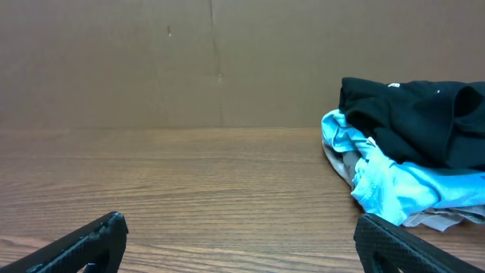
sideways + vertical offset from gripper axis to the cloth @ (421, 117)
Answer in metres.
right by 0.227, down by 0.035

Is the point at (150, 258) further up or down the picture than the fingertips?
down

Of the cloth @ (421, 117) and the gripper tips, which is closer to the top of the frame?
the cloth @ (421, 117)

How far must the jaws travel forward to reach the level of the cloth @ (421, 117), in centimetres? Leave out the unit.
21.9

